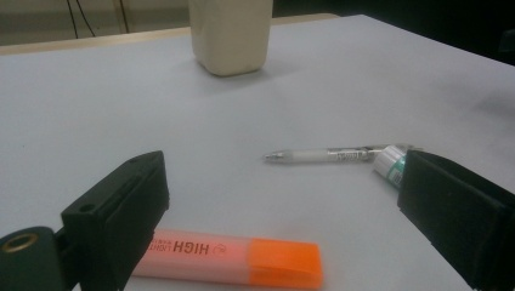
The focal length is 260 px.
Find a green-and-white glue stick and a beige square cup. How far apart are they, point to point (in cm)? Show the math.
Green-and-white glue stick: at (389, 165), depth ≈ 20.6 cm
Beige square cup: at (230, 34), depth ≈ 29.4 cm
Difference in the image plane ≈ 19.4 cm
Depth difference = 29.4 - 20.6 = 8.8 cm
Total distance = sqrt(difference in the image plane^2 + depth difference^2) = sqrt(19.4^2 + 8.8^2) = 21.3 cm
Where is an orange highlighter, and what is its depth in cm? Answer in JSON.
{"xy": [237, 262], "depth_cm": 14.2}
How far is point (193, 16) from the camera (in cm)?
30.7
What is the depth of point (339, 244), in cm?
17.1
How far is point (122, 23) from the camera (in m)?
1.309
